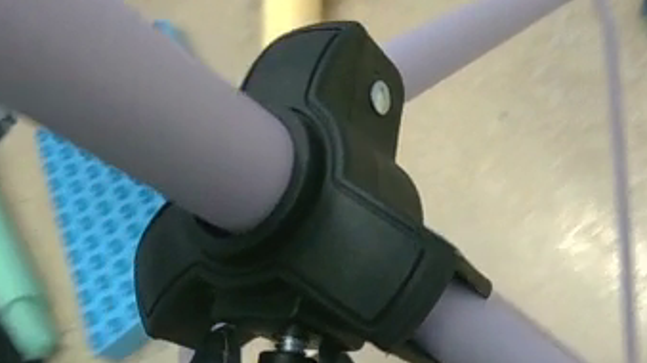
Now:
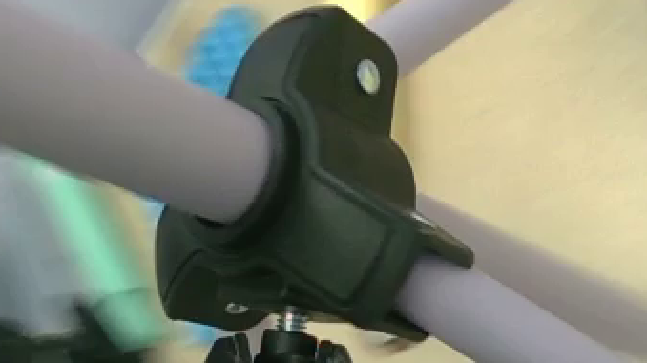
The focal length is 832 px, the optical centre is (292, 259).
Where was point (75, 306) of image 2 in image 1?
out of view
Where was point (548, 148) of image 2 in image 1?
[467, 183]
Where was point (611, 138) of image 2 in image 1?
[527, 178]
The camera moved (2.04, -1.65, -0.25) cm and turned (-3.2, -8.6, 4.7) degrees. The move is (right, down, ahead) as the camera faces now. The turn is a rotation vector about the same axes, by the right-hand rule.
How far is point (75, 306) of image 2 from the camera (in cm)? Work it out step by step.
Match in image 1: out of view, so can't triangulate
Depth ≈ 62.4 cm
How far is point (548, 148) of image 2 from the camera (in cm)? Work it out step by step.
Match in image 1: (467, 183)
Lens distortion: small
With the camera's turn undone = (467, 183) rotated by (3.2, 8.6, -4.7) degrees = (595, 111)
Shift in x = 595 − 548 = 47 px
Pixels from centre = 595 − 292 = 303 px
Depth = (focal length × move right − pixels from centre × move ahead) ÷ shift = (832 × 2.04 − 303 × (-0.25)) ÷ 47 = (1697.28 − (-75.75)) ÷ 47 = 1773.03 ÷ 47 = 37.7 cm
